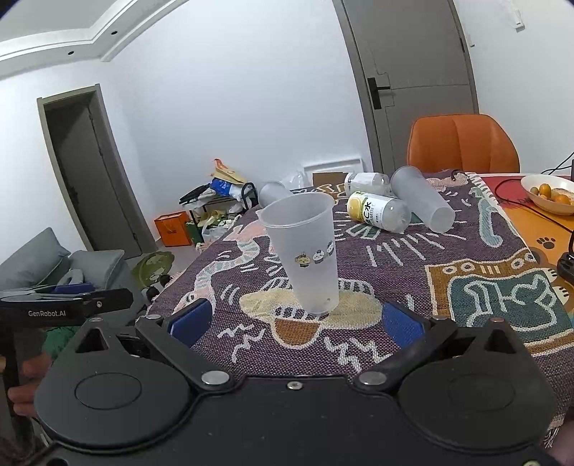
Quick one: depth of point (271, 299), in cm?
40.4 centimetres

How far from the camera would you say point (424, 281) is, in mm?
346 millimetres

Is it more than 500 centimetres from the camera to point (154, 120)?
No

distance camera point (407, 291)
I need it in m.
0.342 metres

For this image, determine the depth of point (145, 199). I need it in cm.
266.5 centimetres

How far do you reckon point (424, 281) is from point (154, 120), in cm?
271.5 centimetres

